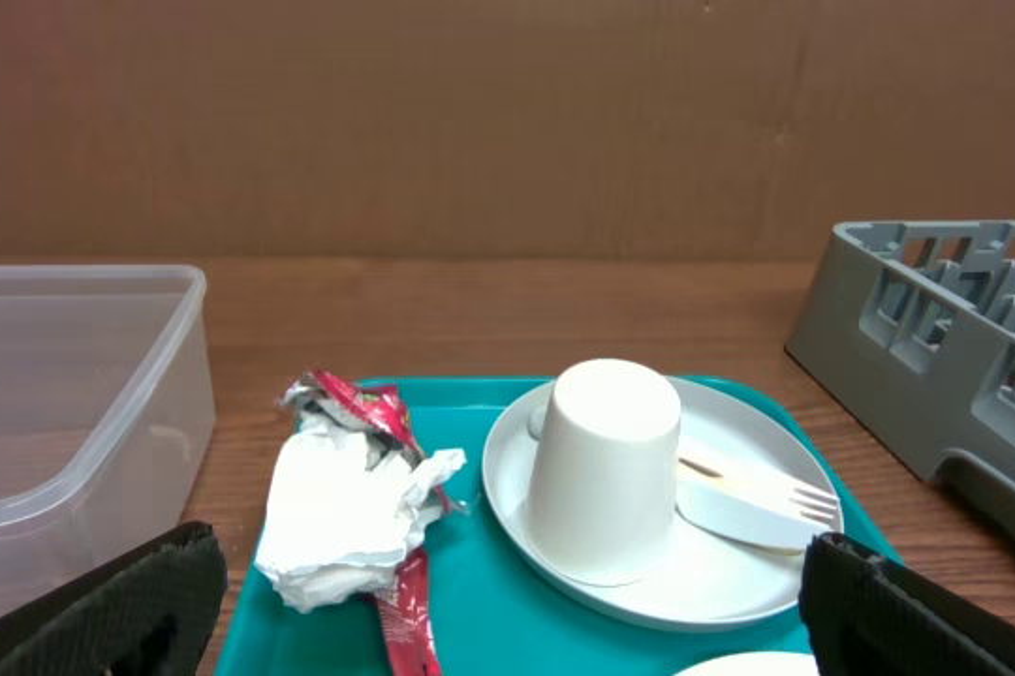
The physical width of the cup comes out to 6.1 centimetres.
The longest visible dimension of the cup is 9.6 centimetres.
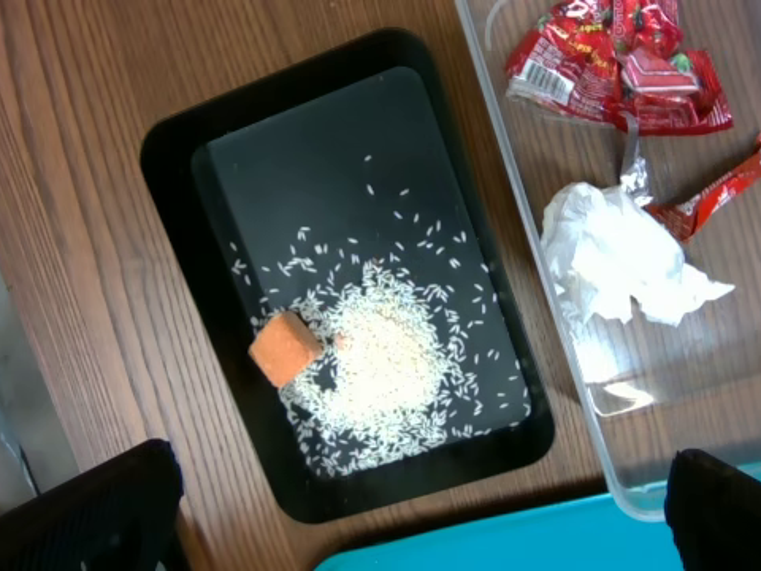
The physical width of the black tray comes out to 18.9 centimetres.
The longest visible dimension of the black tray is 27.6 centimetres.
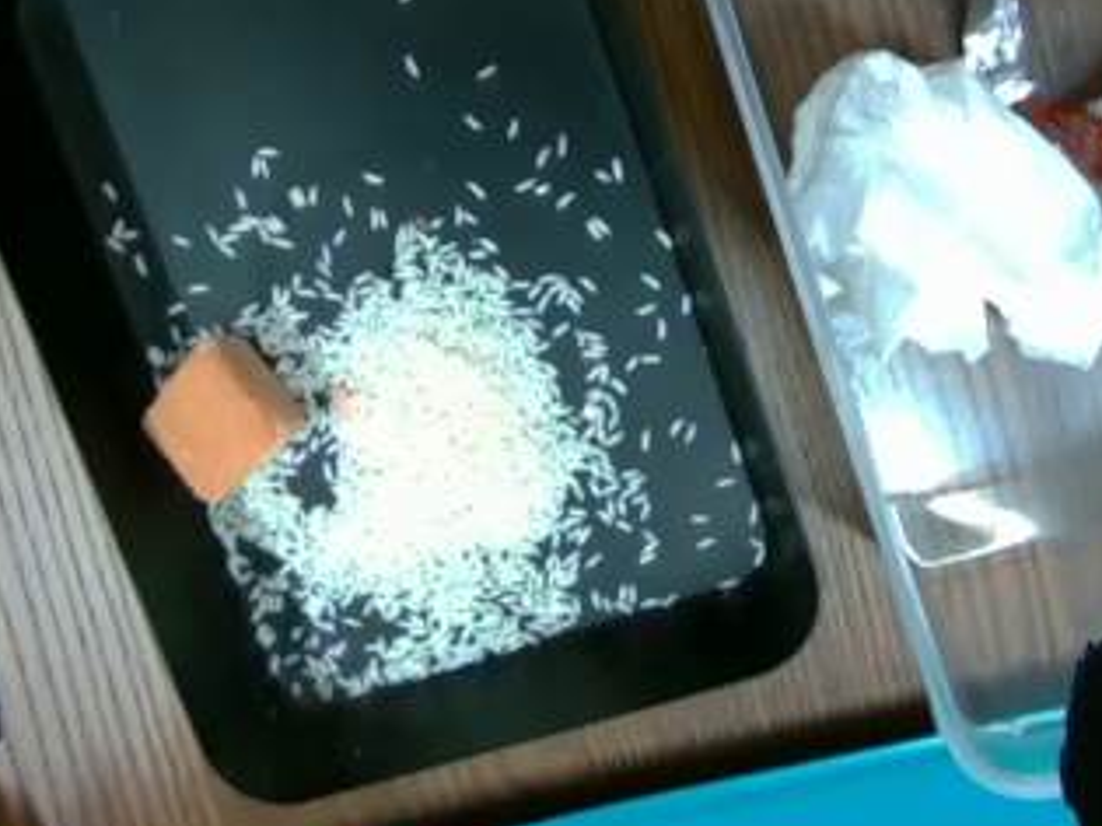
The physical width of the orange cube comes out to 4.0 centimetres.
